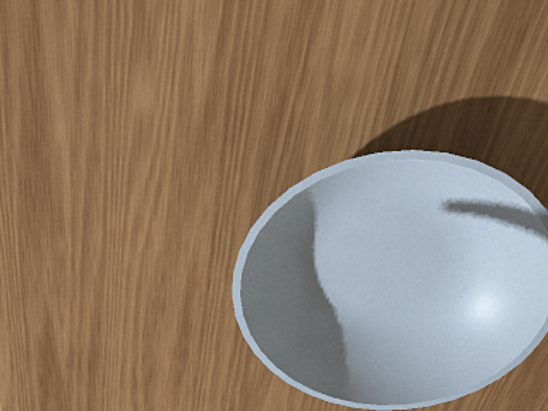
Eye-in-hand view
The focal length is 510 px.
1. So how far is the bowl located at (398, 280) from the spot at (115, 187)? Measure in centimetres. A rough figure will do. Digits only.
12
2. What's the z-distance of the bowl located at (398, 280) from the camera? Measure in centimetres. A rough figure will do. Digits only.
21
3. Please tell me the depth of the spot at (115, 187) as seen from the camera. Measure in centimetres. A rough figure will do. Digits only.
20
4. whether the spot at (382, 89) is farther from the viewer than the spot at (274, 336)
No
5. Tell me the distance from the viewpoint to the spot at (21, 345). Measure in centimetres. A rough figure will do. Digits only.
24
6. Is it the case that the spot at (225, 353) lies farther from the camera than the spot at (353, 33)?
Yes
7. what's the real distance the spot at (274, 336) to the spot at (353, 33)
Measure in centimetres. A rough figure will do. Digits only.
12
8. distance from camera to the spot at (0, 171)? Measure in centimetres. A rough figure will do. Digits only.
20
